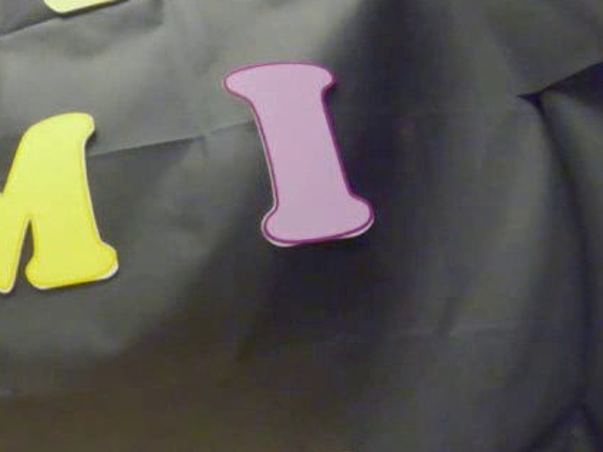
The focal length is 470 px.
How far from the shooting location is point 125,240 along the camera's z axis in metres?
0.60

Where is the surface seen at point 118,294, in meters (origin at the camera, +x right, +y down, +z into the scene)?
(-0.247, 0.104, 0.579)

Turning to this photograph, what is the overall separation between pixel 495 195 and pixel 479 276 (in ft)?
0.48

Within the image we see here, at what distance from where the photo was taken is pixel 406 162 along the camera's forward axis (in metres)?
0.67

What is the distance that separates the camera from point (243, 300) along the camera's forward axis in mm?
594

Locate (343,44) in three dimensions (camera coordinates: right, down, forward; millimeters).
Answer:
(98, -339, 701)

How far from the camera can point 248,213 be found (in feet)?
2.00

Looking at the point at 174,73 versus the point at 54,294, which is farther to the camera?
the point at 174,73

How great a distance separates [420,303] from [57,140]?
0.60 meters

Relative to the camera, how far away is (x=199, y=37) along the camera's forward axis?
0.70 m

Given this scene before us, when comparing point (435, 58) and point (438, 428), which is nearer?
point (438, 428)

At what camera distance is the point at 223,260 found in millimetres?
596

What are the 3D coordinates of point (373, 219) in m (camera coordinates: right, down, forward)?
(0.101, -0.014, 0.634)

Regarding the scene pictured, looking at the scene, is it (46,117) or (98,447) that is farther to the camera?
(46,117)

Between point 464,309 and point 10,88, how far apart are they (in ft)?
2.75

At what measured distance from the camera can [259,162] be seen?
24.57 inches

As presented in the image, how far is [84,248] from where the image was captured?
59.4 centimetres

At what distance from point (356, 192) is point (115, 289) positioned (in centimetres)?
36.8

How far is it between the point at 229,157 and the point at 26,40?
50.3 cm

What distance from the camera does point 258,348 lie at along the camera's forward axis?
1.948ft

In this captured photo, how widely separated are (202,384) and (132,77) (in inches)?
21.67
